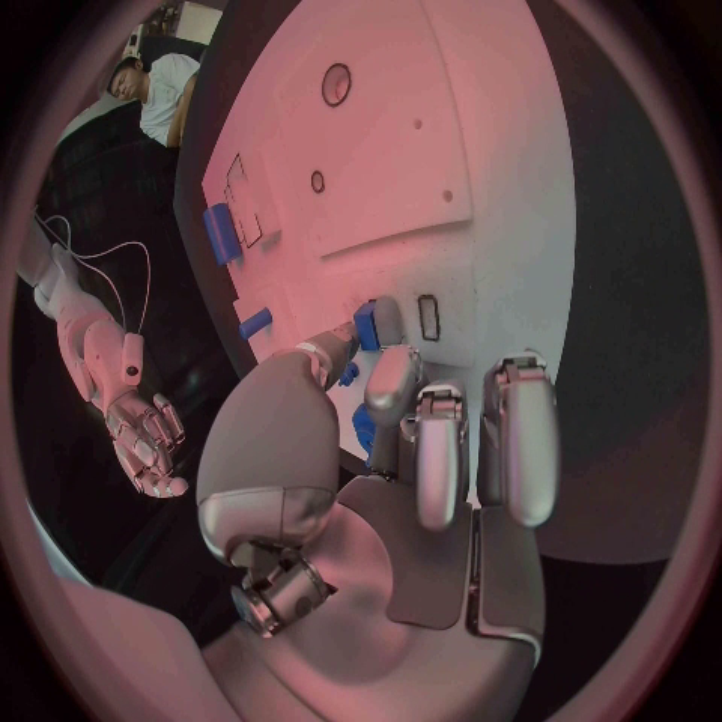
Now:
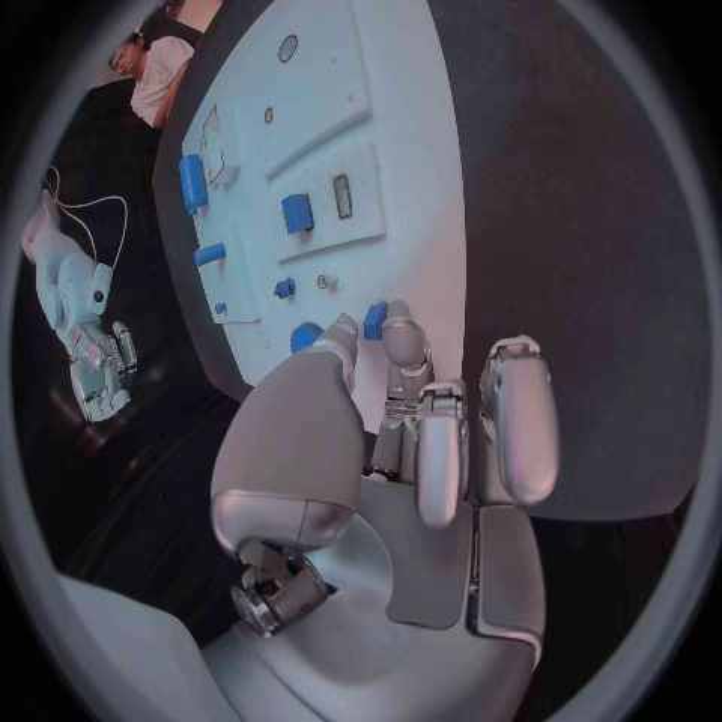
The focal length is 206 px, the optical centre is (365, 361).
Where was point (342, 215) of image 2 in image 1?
[426, 336]
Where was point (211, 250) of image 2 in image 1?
[256, 319]
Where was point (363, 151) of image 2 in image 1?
[459, 272]
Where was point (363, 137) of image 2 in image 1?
[457, 247]
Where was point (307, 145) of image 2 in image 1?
[380, 240]
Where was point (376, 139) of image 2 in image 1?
[475, 256]
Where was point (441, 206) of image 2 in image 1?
[536, 350]
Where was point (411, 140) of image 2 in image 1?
[518, 270]
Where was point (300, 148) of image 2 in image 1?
[370, 241]
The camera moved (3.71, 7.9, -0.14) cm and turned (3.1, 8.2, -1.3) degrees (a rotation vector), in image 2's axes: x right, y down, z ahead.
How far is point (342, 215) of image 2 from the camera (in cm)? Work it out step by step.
Same point in image 1: (426, 336)
Lens distortion: too large to triangulate
Depth by eye ~ 13.3 cm
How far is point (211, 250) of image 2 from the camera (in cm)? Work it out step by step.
Same point in image 1: (256, 319)
Lens distortion: too large to triangulate
Depth by eye ~ 19.3 cm
